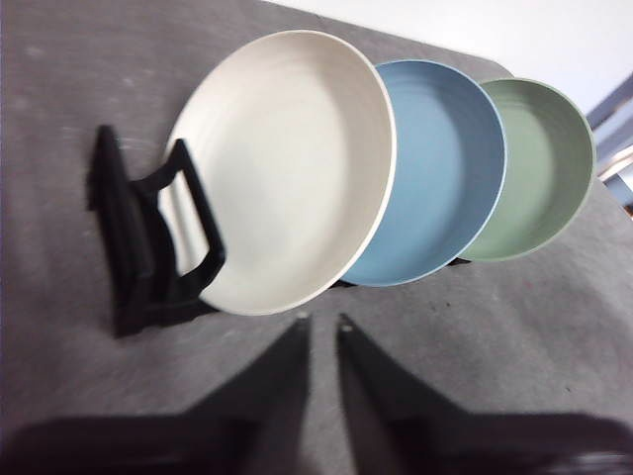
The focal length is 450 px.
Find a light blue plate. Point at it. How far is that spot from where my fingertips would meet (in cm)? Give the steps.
Where the fingertips would meet: at (323, 329), depth: about 13.3 cm
Light blue plate: at (445, 168), depth: about 37.7 cm
Ahead = object depth - fingertip depth = 37.7 - 13.3 = 24.4 cm
Right of the fingertips: about 10.2 cm
Down from the fingertips: about -8.5 cm
Total distance = sqrt(ahead^2 + right^2 + down^2) = sqrt(24.4^2 + 10.2^2 + (-8.5)^2) = 27.8 cm
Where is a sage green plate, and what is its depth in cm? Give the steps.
Position in the image: (539, 158)
Edges: (522, 254), (543, 84)
Size in pixels = sqrt((543 - 522)^2 + (254 - 84)^2) = 171 px
Real size: about 17.2 cm
Distance = focal length * real size / size in pixels = 450 * 17.2 / 171 = 45.3 cm
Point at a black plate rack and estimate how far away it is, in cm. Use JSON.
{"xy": [129, 247], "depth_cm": 26.2}
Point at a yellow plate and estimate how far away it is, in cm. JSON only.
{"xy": [287, 178], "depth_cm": 33.7}
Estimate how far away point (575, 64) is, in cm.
103.0
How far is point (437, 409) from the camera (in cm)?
7.9
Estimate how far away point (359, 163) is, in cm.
30.0
